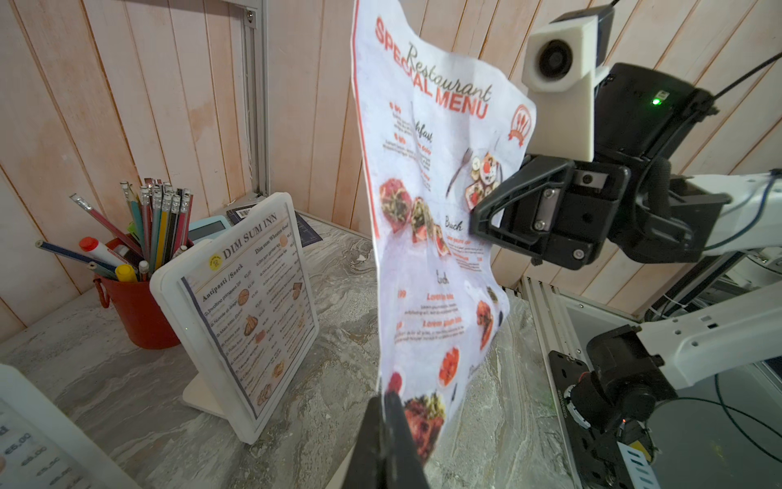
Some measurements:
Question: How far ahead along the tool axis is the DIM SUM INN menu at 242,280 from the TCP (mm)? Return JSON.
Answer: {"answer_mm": 159}

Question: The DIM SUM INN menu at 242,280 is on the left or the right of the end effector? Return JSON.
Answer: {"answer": "left"}

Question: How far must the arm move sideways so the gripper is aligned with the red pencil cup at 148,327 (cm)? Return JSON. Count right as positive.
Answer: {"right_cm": -28.7}

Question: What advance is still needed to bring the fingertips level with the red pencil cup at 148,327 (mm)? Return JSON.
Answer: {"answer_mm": 196}

